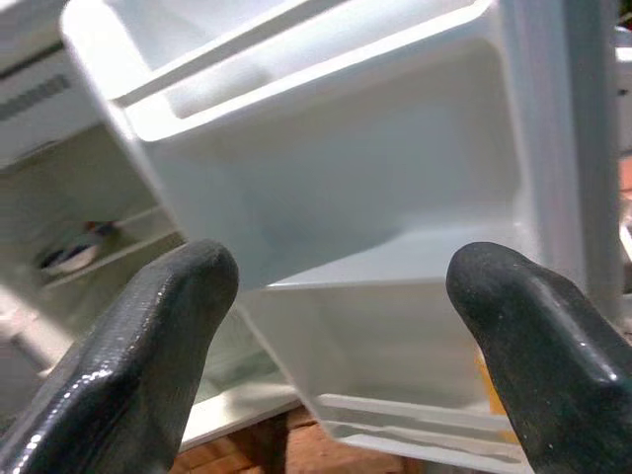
Checking the point at (x=398, y=70) against the point at (x=329, y=419), the farther from the camera turns out to be the point at (x=329, y=419).
Checking the point at (x=371, y=257) against the point at (x=143, y=110), the farther from the camera turns out to be the point at (x=371, y=257).
Checking the point at (x=498, y=62) against the point at (x=151, y=100), the farther from the camera turns out to be the point at (x=151, y=100).
Measured from the camera, the point at (x=517, y=175) is 13.4 inches away.
Going straight from the point at (x=398, y=70) to the point at (x=329, y=419) covers 21.9 inches.
Measured in 3D, the distance from the point at (x=498, y=62) to the point at (x=151, y=100) is 11.9 inches.
